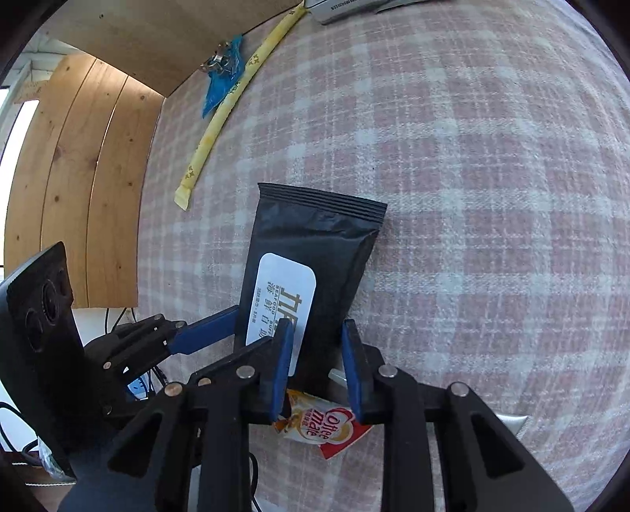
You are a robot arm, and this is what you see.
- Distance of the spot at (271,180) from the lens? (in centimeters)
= 14.5
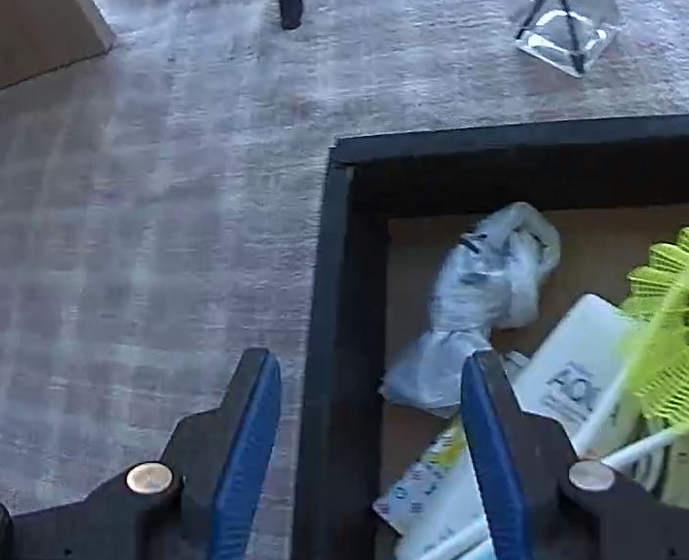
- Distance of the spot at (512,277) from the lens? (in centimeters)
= 19.9
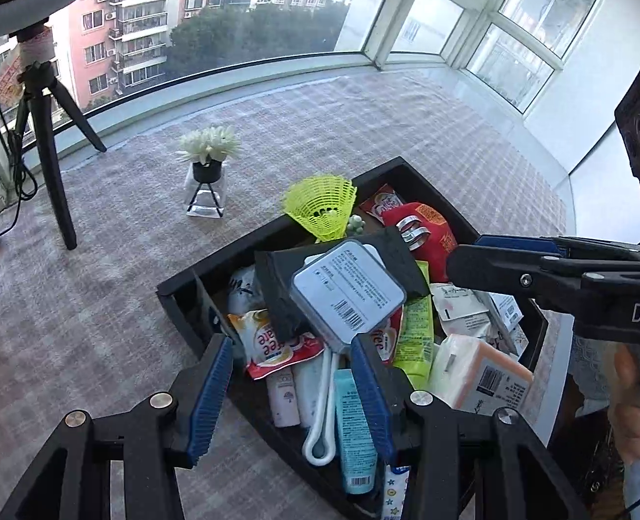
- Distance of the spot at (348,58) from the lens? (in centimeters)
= 62.1
